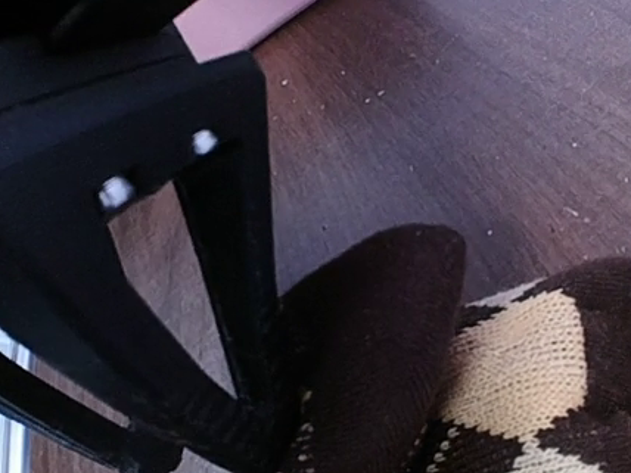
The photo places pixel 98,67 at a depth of 62 mm.
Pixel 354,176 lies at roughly 164 mm from the camera.
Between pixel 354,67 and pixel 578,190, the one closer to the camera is pixel 578,190.
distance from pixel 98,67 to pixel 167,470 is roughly 92 mm
